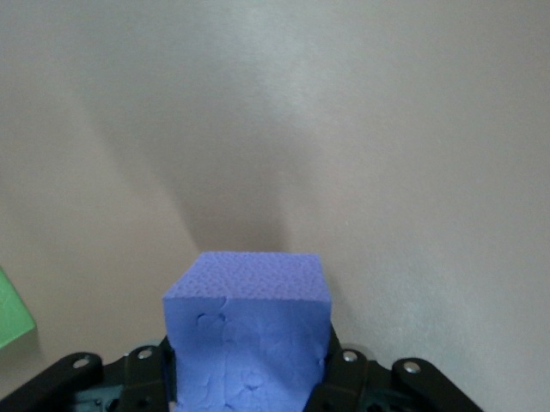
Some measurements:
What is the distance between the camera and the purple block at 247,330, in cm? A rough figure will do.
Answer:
The depth is 11 cm.
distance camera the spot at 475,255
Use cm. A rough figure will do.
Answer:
Approximately 23 cm.
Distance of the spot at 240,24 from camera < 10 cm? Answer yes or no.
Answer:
No
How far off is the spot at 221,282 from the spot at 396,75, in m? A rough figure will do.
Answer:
Approximately 0.18 m.
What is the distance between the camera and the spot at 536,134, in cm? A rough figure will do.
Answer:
The spot at 536,134 sits about 21 cm away.
